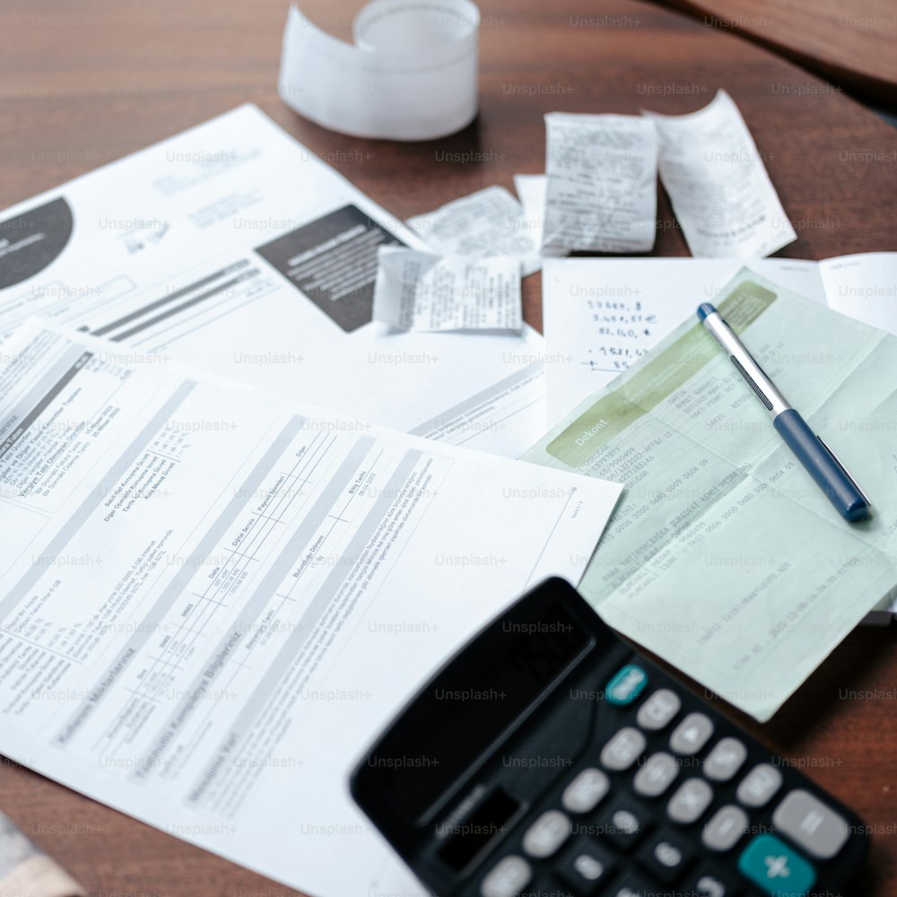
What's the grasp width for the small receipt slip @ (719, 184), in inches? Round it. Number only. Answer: 2
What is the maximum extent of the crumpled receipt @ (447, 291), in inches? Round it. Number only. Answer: 3
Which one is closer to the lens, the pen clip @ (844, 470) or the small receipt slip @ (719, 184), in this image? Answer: pen clip
